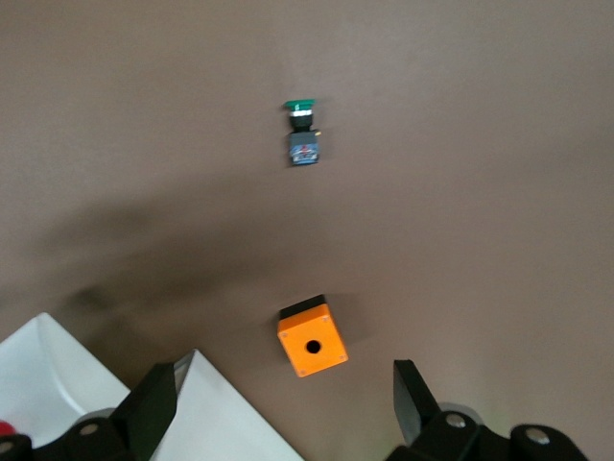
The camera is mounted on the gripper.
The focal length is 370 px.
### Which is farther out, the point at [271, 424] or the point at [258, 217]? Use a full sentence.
Given the point at [271, 424] and the point at [258, 217], the farther one from the lens is the point at [271, 424].

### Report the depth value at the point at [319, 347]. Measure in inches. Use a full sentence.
The estimated depth of the point at [319, 347] from the camera is 20.1 in.

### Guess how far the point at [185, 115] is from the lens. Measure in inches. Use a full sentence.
The point at [185, 115] is at a depth of 18.5 in.

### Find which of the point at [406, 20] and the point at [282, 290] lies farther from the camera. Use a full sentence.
Between the point at [406, 20] and the point at [282, 290], the more distant from the lens is the point at [282, 290].

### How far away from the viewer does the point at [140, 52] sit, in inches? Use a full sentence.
The z-distance from the camera to the point at [140, 52] is 17.6 in.

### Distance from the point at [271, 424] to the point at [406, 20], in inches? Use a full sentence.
A string stretched from the point at [406, 20] to the point at [271, 424] would measure 24.6 in.

